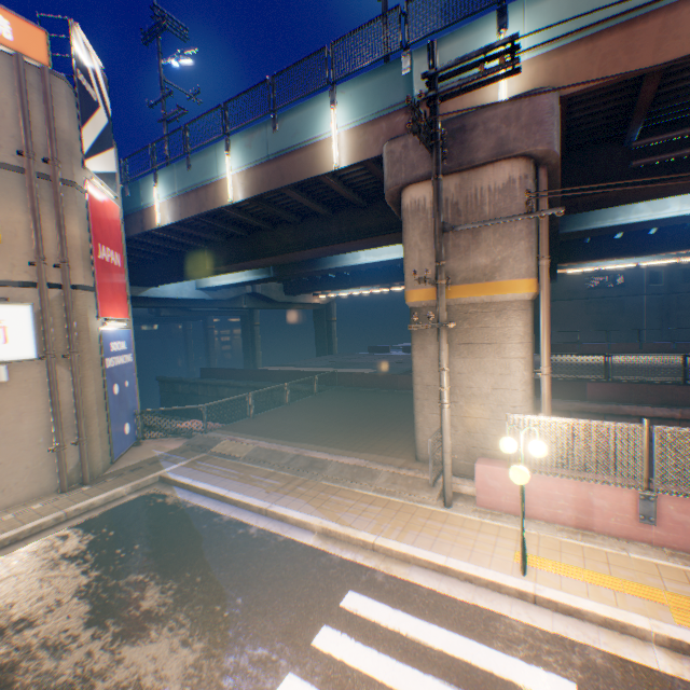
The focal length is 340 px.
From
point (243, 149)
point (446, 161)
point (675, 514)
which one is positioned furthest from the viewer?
point (243, 149)

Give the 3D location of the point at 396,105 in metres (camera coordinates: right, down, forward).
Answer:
(1.51, -7.06, 10.16)

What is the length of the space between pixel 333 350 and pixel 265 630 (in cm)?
4360

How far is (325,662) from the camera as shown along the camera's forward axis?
15.1 ft

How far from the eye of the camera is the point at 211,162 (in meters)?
14.3

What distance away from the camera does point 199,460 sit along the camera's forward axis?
11367 mm

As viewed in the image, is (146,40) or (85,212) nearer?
(85,212)

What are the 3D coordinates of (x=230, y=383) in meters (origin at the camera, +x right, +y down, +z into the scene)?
(-9.01, 3.00, 27.08)

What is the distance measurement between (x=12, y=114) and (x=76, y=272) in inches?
161

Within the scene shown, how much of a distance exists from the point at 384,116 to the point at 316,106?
267cm

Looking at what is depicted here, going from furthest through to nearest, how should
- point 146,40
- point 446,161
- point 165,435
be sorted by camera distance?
1. point 146,40
2. point 165,435
3. point 446,161

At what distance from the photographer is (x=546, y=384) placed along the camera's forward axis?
853 cm

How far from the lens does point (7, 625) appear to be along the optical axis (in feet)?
17.9

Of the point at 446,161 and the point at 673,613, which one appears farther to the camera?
the point at 446,161

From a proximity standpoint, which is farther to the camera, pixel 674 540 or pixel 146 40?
pixel 146 40

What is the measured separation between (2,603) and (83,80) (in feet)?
45.8

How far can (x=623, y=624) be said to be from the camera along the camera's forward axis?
4.74 m

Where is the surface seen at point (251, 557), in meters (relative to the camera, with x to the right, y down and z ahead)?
(-1.83, 4.17, 6.75)

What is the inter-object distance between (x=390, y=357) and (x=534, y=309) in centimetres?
1532

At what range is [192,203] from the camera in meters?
15.2

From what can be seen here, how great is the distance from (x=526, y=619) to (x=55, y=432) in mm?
11551

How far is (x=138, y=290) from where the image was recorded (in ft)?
82.8

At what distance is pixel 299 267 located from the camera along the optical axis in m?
23.5
